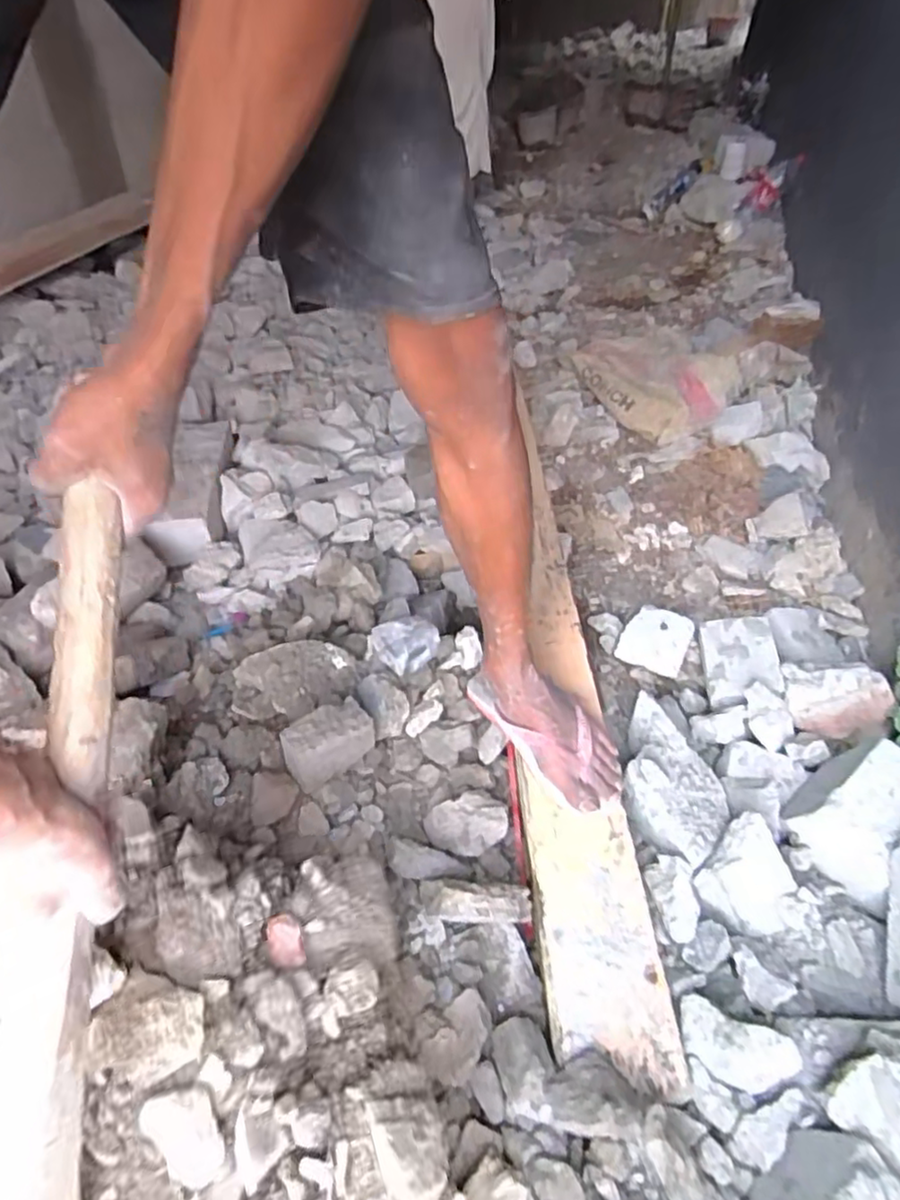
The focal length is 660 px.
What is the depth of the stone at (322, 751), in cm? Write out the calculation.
Edge pixels: (287, 768), (369, 716)
Actual size: about 11.6 cm
Size in pixels = sqrt((369 - 287)^2 + (768 - 716)^2) = 97 px
Distance = focal length * actual size / size in pixels = 660 * 11.6 / 97 = 78.9 cm
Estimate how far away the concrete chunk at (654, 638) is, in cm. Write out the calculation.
Edge pixels: (622, 630), (686, 654)
Actual size: about 10.9 cm
Size in pixels = sqrt((686 - 622)^2 + (654 - 630)^2) = 68 px
Distance = focal length * actual size / size in pixels = 660 * 10.9 / 68 = 105.8 cm
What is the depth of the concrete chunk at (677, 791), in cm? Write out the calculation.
Edge pixels: (642, 691), (694, 870)
Actual size: about 24.1 cm
Size in pixels = sqrt((694 - 642)^2 + (870 - 691)^2) = 186 px
Distance = focal length * actual size / size in pixels = 660 * 24.1 / 186 = 85.5 cm
